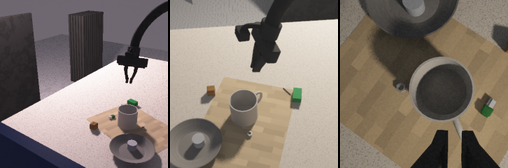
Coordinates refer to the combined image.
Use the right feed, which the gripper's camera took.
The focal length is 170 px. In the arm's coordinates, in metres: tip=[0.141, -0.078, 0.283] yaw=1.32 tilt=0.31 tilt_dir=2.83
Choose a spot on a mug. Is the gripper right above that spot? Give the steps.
Mug: pixel (442, 90)
Going straight down, the gripper lands at: (451, 117)
Error right in the image ≈ -0.016 m
Error up in the image ≈ 0.047 m
Image right, in the arm's axes = (cos(yaw), sin(yaw)) = (cos(1.32), sin(1.32)) = (0.248, 0.969)
Image up, in the arm's axes = (-sin(yaw), cos(yaw)) = (-0.969, 0.248)
Move = error right × image right + error up × image up = -0.016 × (0.248, 0.969) + 0.047 × (-0.969, 0.248) = (-0.050, -0.004) m
Goal = tip + move = (0.141, -0.078) + (-0.050, -0.004) = (0.091, -0.082) m
Length of the move = √((-0.050)² + (-0.004)²) = 0.050 m
Lined up (within 0.02 m)? 0.050 ≥ 0.02, so no
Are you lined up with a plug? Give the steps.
Plug: pixel (487, 108)
Going straight down, the gripper lands at: (451, 117)
Error right in the image ≈ 0.066 m
Error up in the image ≈ 0.018 m
Image right, in the arm's axes = (cos(yaw), sin(yaw)) = (cos(1.32), sin(1.32)) = (0.248, 0.969)
Image up, in the arm's axes = (-sin(yaw), cos(yaw)) = (-0.969, 0.248)
Move = error right × image right + error up × image up = 0.066 × (0.248, 0.969) + 0.018 × (-0.969, 0.248) = (-0.001, 0.068) m
Goal = tip + move = (0.141, -0.078) + (-0.001, 0.068) = (0.140, -0.010) m
Length of the move = √((-0.001)² + 0.068²) = 0.068 m
Lined up (within 0.02 m)? 0.068 ≥ 0.02, so no
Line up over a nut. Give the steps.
Nut: pixel (399, 85)
Going straight down, the gripper lands at: (451, 117)
Error right in the image ≈ -0.097 m
Error up in the image ≈ 0.055 m
Image right, in the arm's axes = (cos(yaw), sin(yaw)) = (cos(1.32), sin(1.32)) = (0.248, 0.969)
Image up, in the arm's axes = (-sin(yaw), cos(yaw)) = (-0.969, 0.248)
Move = error right × image right + error up × image up = -0.097 × (0.248, 0.969) + 0.055 × (-0.969, 0.248) = (-0.077, -0.080) m
Goal = tip + move = (0.141, -0.078) + (-0.077, -0.080) = (0.064, -0.158) m
Length of the move = √((-0.077)² + (-0.080)²) = 0.111 m
Lined up before the move (within 0.02 m)? 0.111 ≥ 0.02, so no
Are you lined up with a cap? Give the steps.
Cap: pixel (414, 3)
Going straight down, the gripper lands at: (451, 117)
Error right in the image ≈ -0.071 m
Error up in the image ≈ 0.204 m
Image right, in the arm's axes = (cos(yaw), sin(yaw)) = (cos(1.32), sin(1.32)) = (0.248, 0.969)
Image up, in the arm's axes = (-sin(yaw), cos(yaw)) = (-0.969, 0.248)
Move = error right × image right + error up × image up = -0.071 × (0.248, 0.969) + 0.204 × (-0.969, 0.248) = (-0.215, -0.018) m
Goal = tip + move = (0.141, -0.078) + (-0.215, -0.018) = (-0.074, -0.096) m
Length of the move = √((-0.215)² + (-0.018)²) = 0.216 m
Lined up (within 0.02 m)? 0.216 ≥ 0.02, so no
